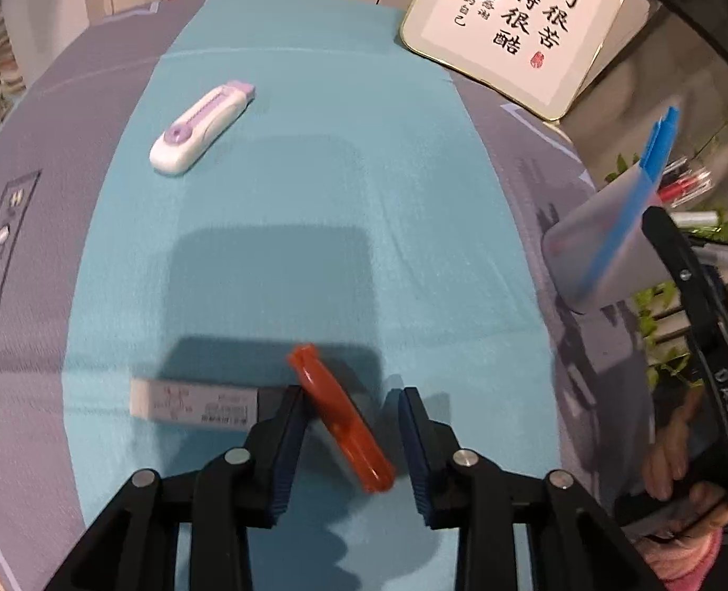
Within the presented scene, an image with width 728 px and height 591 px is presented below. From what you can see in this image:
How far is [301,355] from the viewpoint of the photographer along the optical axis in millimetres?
120

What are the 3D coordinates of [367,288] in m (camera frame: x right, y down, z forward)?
(0.002, -0.003, 0.149)

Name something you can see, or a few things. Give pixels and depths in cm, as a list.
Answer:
- teal mat (304,192): 15.8 cm
- white eraser (194,400): 11.0 cm
- white-and-purple utility knife (204,128): 14.0 cm

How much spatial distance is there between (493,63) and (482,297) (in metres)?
0.253

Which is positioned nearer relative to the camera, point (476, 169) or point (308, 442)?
point (308, 442)

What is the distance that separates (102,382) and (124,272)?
0.167 feet

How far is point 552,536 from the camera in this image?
48 mm

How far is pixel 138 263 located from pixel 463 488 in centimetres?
15.3

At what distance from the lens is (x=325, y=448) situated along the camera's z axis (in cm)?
11.9

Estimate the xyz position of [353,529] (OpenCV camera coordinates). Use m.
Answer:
(-0.004, 0.097, 0.109)

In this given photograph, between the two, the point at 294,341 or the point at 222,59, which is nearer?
the point at 294,341

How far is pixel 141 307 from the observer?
116mm

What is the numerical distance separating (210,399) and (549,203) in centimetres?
25.8

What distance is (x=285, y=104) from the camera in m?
0.177

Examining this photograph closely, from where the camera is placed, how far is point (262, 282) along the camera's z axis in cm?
13.6

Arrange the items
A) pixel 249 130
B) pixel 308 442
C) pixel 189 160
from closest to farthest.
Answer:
1. pixel 308 442
2. pixel 189 160
3. pixel 249 130

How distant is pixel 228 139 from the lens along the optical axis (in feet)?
0.516

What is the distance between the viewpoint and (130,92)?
152mm
